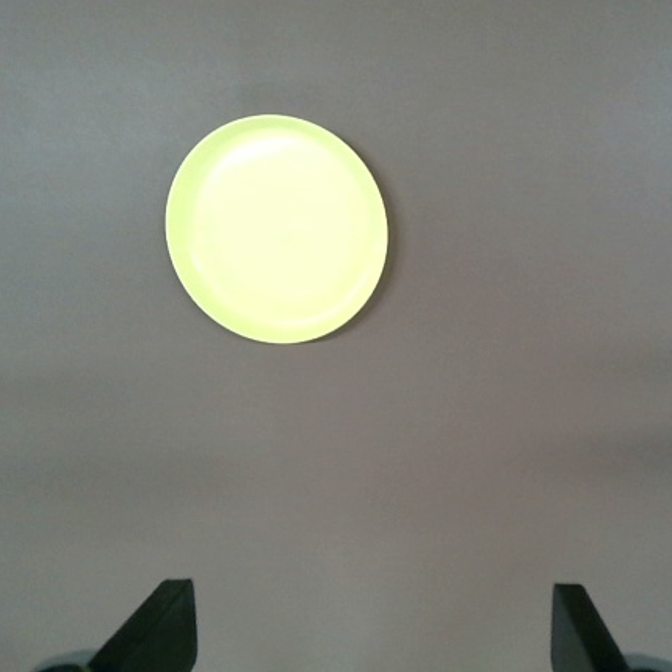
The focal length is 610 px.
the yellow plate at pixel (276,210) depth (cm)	51.1
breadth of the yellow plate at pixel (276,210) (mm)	185
